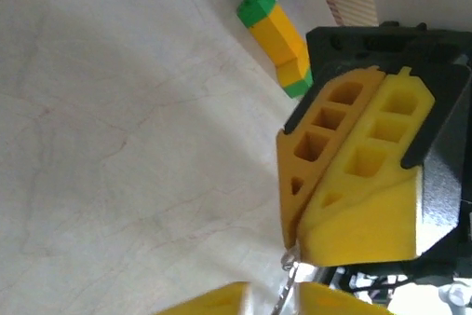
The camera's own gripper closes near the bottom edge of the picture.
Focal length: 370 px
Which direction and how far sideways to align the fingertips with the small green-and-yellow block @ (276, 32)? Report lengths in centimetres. right: 0.9
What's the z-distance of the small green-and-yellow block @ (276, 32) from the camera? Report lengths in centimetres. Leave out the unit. 40.2
